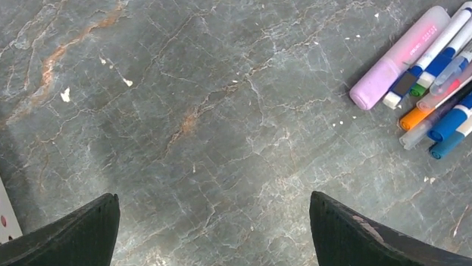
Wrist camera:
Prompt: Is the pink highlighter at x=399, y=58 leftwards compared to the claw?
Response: nope

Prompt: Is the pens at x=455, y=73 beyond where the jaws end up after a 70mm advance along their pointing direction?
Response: yep

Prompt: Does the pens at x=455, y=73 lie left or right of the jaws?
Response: right

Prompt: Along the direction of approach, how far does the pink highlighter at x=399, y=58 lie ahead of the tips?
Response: 15.9cm

